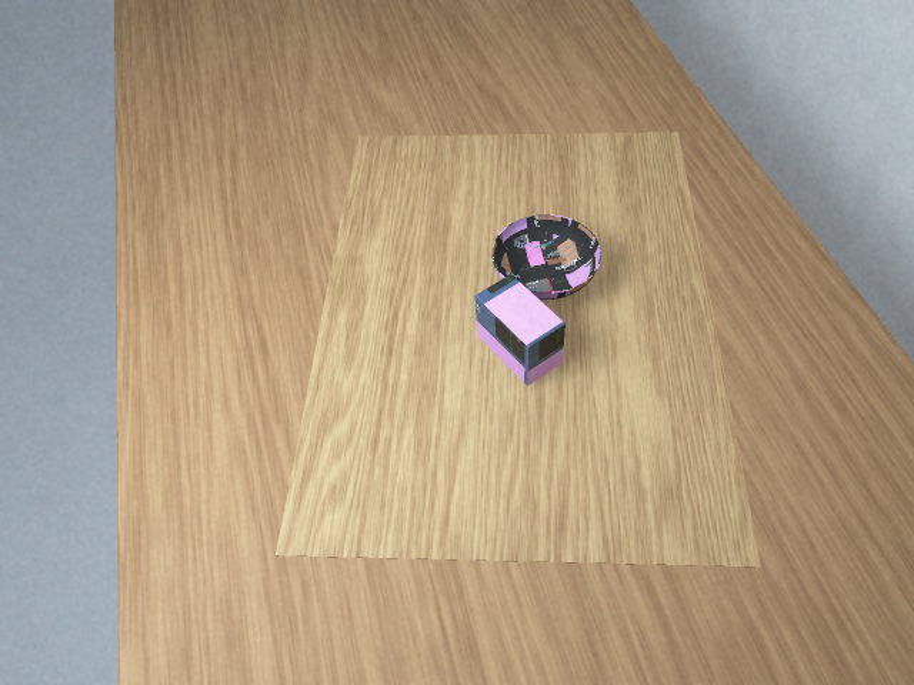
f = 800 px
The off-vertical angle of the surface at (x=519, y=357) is 0 deg.
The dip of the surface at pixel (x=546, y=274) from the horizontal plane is 0 deg.
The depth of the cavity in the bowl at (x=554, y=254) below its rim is 31 mm.
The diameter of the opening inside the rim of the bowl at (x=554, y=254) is 97 mm.
